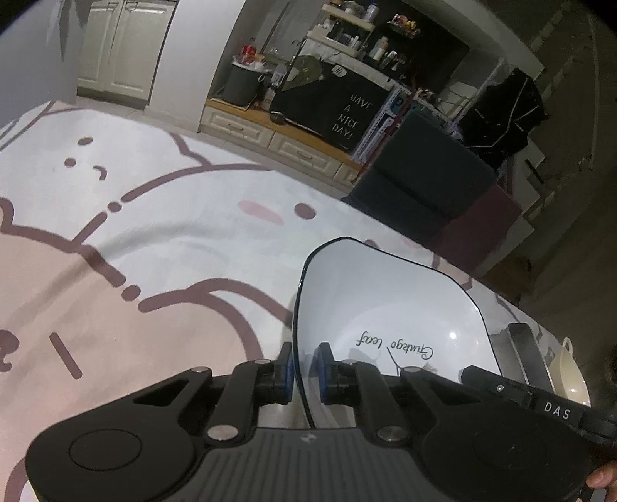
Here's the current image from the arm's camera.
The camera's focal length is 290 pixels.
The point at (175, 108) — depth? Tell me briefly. The depth is 1.52 m.
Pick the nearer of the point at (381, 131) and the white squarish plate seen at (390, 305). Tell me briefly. Looks like the white squarish plate seen at (390, 305).
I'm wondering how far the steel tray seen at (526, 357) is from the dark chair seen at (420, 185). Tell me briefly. Best guess: 0.73 m.
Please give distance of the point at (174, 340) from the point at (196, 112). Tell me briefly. About 1.89 m apart.
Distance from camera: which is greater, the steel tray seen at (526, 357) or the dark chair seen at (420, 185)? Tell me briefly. It's the dark chair.
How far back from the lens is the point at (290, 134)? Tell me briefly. Estimated at 1.64 m.
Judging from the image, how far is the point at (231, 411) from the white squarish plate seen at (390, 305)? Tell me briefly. Straight line: 0.15 m.
